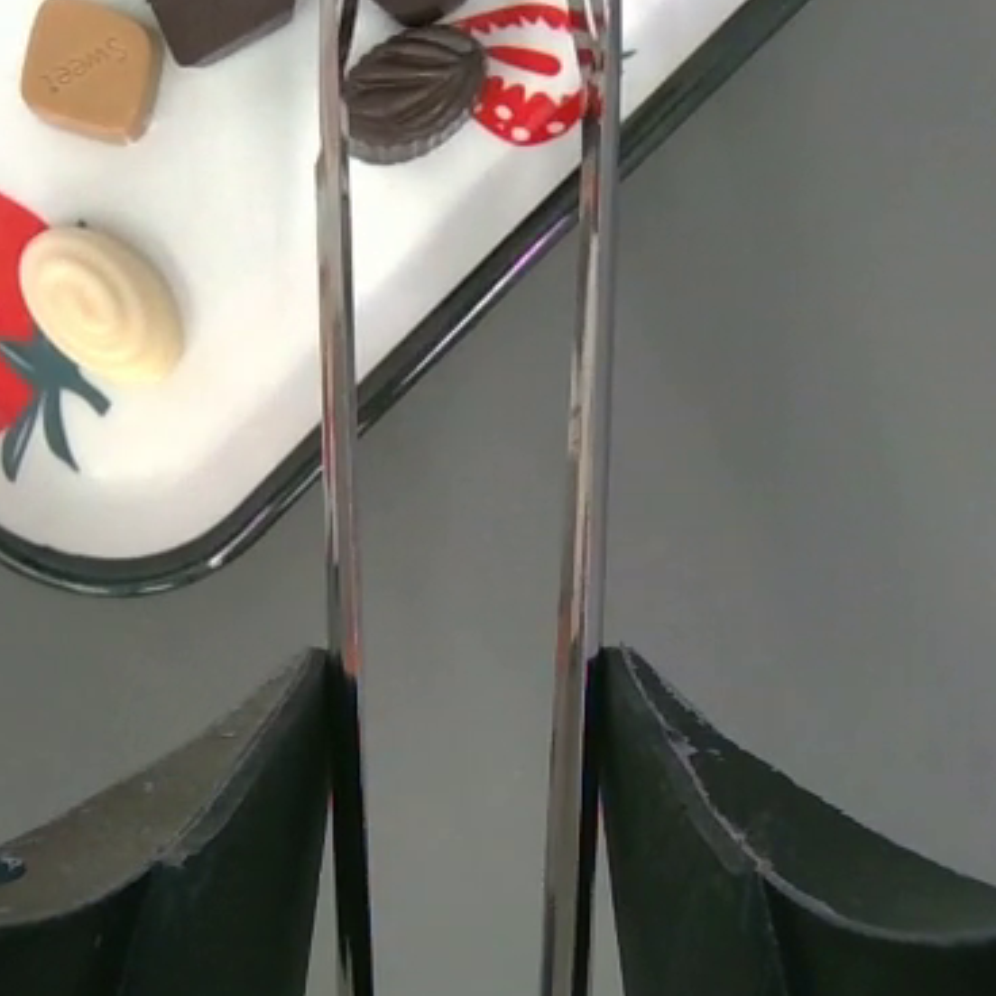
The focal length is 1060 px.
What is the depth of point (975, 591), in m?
0.264
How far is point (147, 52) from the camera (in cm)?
22.1
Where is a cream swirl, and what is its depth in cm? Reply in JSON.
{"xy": [98, 299], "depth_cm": 23.0}
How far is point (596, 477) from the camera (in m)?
0.251
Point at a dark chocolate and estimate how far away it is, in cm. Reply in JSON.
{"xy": [412, 93], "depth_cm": 22.3}
